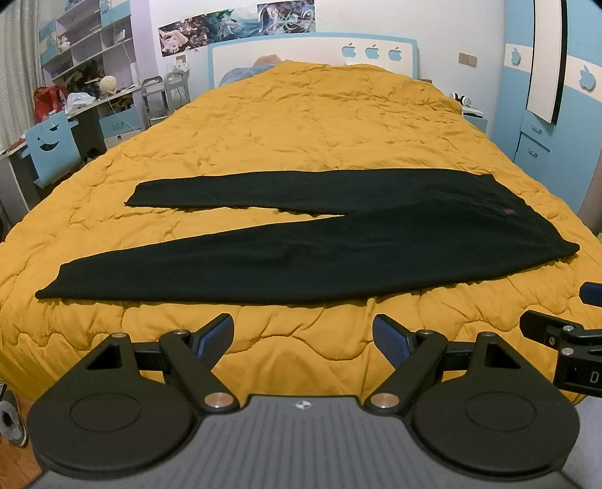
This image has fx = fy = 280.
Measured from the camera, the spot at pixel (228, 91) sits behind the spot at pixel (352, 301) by 1.040 m.
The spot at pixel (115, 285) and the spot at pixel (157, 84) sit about 1.982 m from each other.
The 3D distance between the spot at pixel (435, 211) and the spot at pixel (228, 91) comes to 1.364 m.
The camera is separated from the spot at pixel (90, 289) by 0.300 m.
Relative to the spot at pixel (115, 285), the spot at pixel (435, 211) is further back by 0.130 m.
